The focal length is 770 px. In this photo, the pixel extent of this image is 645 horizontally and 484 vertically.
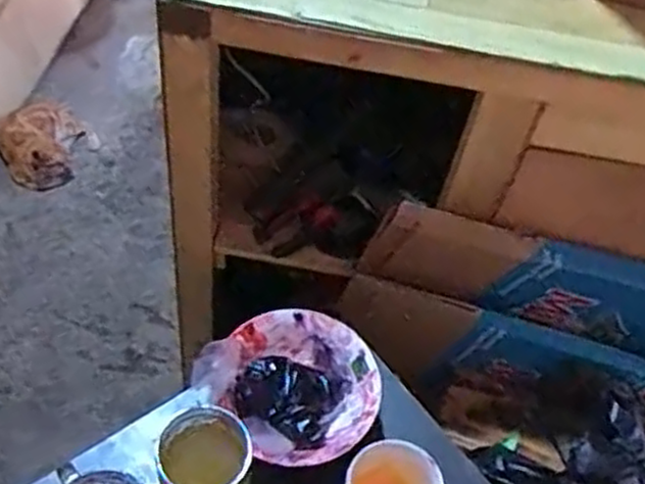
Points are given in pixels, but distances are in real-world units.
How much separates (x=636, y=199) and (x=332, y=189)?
347mm

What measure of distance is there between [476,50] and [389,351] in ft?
1.29

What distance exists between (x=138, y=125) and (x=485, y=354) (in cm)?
141.1

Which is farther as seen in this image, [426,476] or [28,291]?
[28,291]

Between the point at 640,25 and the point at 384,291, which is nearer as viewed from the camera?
the point at 640,25

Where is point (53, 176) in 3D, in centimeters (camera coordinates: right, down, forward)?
(-66.4, -16.3, 187.8)

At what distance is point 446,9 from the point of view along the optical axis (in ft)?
2.19

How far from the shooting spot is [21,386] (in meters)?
1.56

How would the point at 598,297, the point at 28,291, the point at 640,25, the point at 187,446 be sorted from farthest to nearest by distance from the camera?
1. the point at 28,291
2. the point at 598,297
3. the point at 640,25
4. the point at 187,446

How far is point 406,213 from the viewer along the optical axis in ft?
2.43

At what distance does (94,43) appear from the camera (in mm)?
2300

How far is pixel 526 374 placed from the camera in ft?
2.91

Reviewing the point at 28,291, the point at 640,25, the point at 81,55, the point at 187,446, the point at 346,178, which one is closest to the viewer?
the point at 187,446

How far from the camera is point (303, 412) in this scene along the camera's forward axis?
711 millimetres

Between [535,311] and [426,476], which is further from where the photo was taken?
[535,311]

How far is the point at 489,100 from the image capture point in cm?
67.7

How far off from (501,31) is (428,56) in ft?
0.22

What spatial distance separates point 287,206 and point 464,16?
35.1 centimetres

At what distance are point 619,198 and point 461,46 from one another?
22.8cm

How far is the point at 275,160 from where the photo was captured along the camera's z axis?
0.98m

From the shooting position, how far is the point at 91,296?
67.51 inches

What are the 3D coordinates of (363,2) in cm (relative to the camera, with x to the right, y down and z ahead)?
(3.5, -20.6, 66.7)

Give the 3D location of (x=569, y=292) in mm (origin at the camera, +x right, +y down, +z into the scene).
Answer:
(260, 53, 818)
